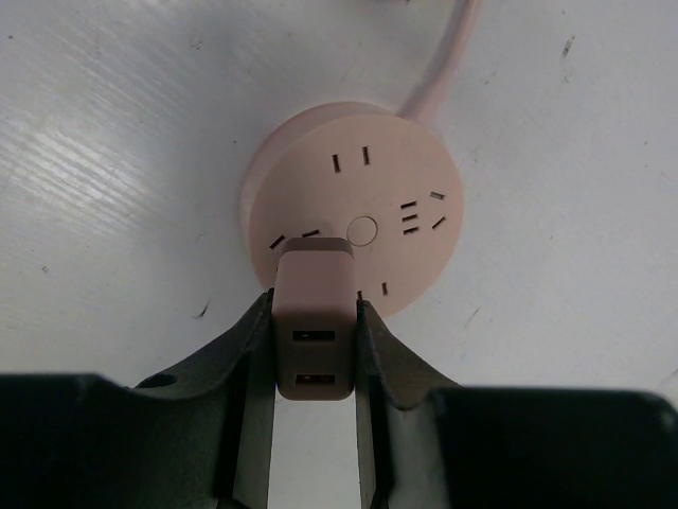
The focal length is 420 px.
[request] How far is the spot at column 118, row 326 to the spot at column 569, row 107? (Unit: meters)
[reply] Approximately 0.256 m.
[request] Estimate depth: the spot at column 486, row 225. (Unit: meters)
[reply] Approximately 0.237 m.
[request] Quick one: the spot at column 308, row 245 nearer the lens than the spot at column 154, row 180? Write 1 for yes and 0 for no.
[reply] 1
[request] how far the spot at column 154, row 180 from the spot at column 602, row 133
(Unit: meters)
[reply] Approximately 0.237 m.
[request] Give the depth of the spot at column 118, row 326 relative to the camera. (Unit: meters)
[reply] Approximately 0.198 m.
